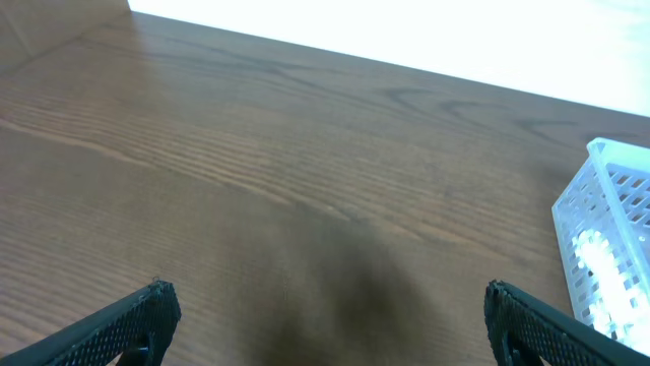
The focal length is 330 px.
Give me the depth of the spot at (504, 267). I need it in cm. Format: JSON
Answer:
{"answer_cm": 30.8}
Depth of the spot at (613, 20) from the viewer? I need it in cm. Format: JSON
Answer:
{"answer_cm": 42.6}
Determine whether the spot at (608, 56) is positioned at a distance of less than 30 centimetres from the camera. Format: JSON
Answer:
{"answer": false}
